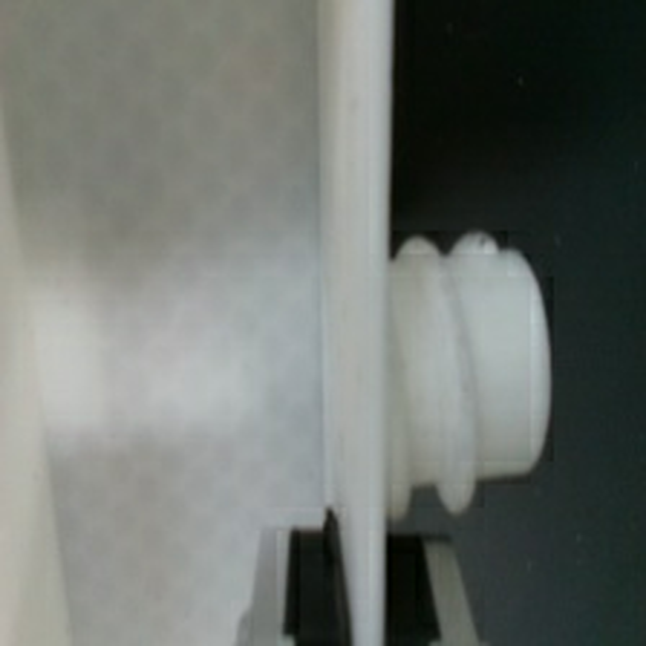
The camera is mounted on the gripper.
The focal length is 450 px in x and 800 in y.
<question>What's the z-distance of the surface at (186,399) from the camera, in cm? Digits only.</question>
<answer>9.8</answer>
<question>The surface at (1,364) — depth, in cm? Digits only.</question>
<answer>7.3</answer>
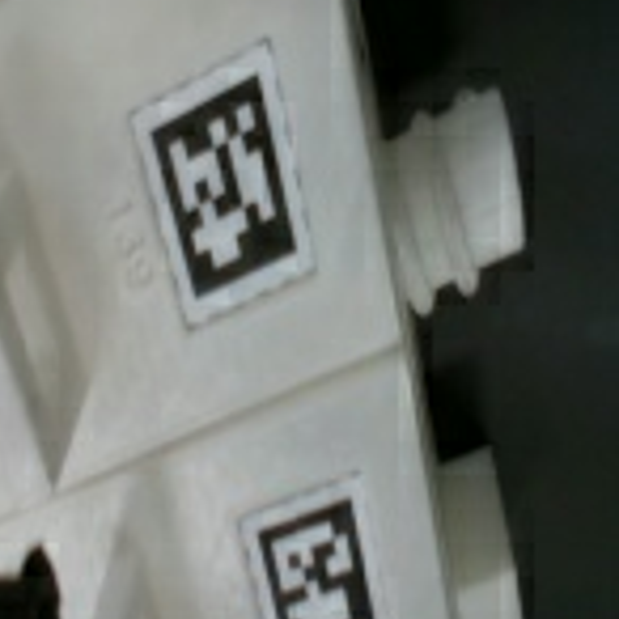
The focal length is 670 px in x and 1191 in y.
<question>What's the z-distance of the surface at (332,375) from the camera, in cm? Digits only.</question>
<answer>12.6</answer>
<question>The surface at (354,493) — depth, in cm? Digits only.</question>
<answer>13.3</answer>
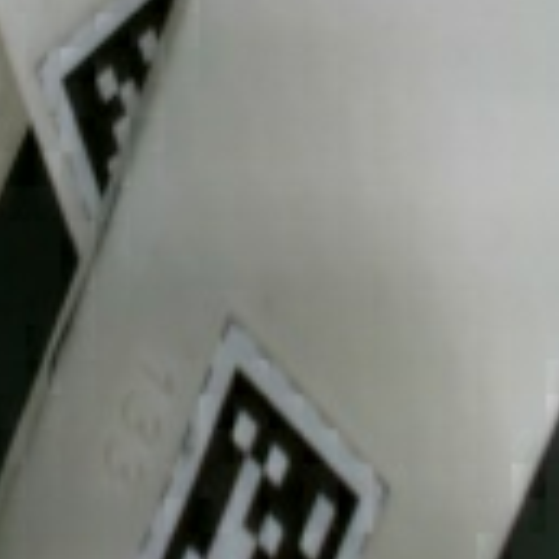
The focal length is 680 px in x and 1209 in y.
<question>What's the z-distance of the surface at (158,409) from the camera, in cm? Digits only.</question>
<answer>8.3</answer>
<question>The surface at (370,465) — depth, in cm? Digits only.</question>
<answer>8.9</answer>
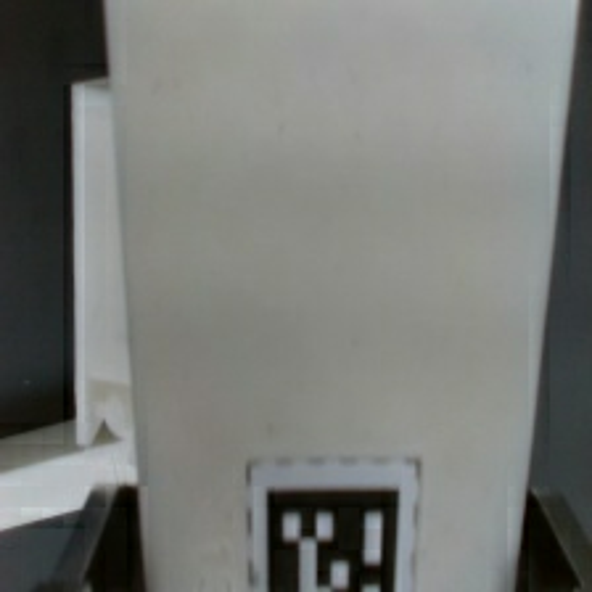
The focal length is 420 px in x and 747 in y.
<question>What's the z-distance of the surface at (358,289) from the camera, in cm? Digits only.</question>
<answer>6.3</answer>
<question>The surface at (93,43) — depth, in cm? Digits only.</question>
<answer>23.1</answer>
